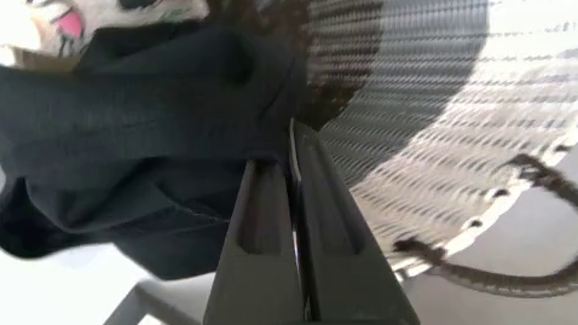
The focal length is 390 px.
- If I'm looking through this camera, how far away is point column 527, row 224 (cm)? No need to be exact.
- 92 cm.
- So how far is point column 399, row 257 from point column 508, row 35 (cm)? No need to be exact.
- 36 cm.
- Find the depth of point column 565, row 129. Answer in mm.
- 353 mm.
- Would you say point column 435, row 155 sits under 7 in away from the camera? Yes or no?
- No.
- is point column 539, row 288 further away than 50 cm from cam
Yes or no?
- No.
